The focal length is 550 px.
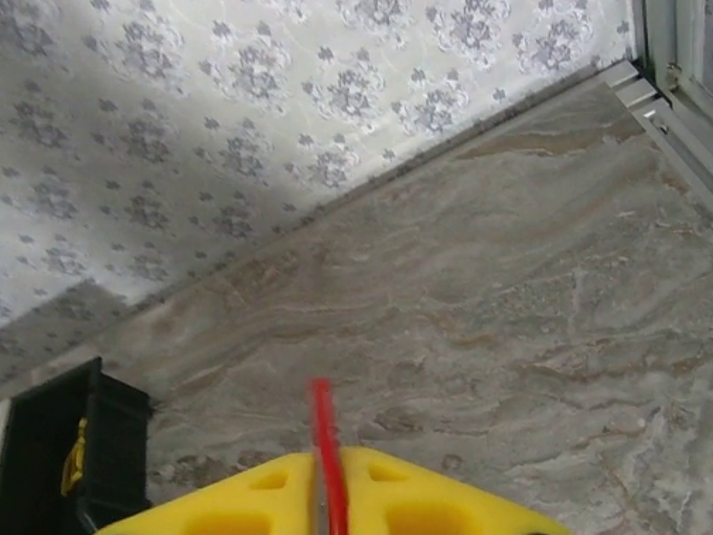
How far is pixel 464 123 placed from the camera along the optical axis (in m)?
0.54

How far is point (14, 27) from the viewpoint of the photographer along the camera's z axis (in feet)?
1.25

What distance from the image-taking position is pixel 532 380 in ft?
1.30

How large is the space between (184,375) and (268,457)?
5.56 inches

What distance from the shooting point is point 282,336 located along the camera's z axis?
1.690 ft

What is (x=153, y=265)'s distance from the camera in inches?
23.62

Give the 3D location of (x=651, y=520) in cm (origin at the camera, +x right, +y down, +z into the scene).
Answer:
(17.0, 14.6, 32.8)

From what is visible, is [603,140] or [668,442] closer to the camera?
[668,442]

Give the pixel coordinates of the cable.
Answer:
(320, 416)

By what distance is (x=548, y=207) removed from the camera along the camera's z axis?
0.46 metres

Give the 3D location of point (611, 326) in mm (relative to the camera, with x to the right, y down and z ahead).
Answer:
(176, 41, 391)

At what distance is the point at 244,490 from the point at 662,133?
0.48 meters

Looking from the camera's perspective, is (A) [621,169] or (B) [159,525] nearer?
(B) [159,525]

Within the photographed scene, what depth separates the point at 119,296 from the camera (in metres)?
0.63

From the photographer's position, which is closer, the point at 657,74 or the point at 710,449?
the point at 710,449

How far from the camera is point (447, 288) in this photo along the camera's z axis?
46.3 cm

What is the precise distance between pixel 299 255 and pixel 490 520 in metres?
0.50

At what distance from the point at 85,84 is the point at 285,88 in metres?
0.16
